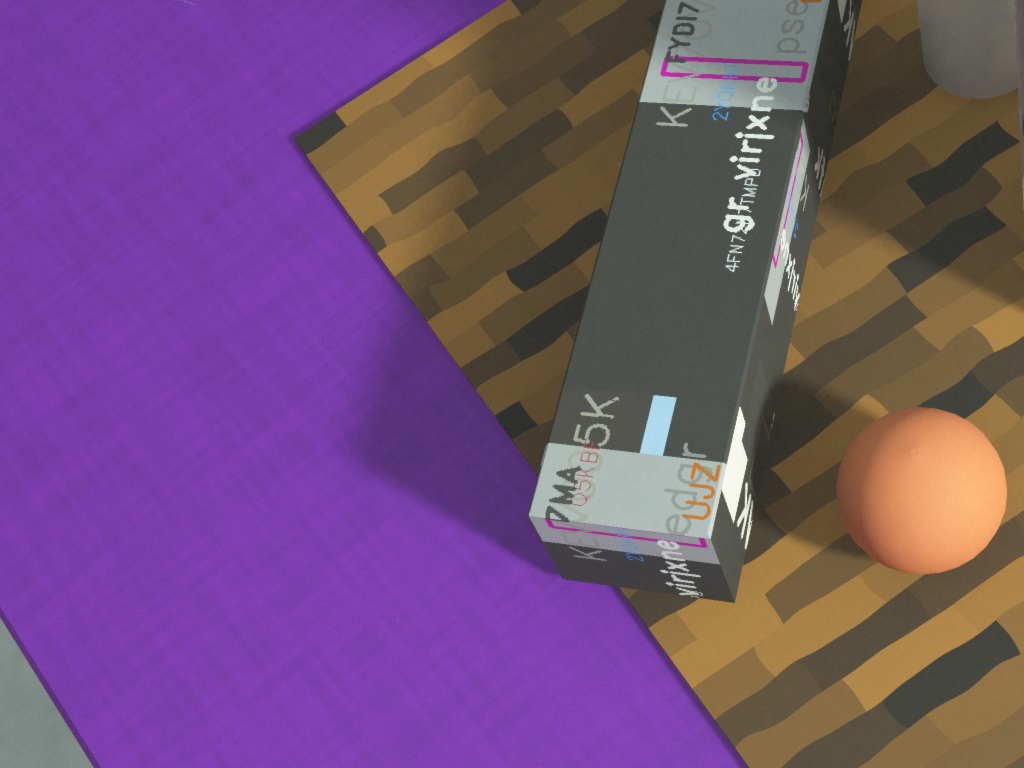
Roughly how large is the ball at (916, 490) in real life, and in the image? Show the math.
Actual size ~ 3.9 cm
Edges: (836, 490), (1006, 490)
Size in the image = 1006 - 836 = 170 px
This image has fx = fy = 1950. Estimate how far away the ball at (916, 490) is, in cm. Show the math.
Depth = focal length * actual size / size in the image = 1950 * 3.9 / 170 = 44.7 cm
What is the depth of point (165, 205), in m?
0.598
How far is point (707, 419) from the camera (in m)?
0.466
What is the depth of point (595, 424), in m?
0.473
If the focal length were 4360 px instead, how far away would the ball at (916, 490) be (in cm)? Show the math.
Depth = focal length * actual size / size in the image = 4360 * 3.9 / 170 = 100.0 cm
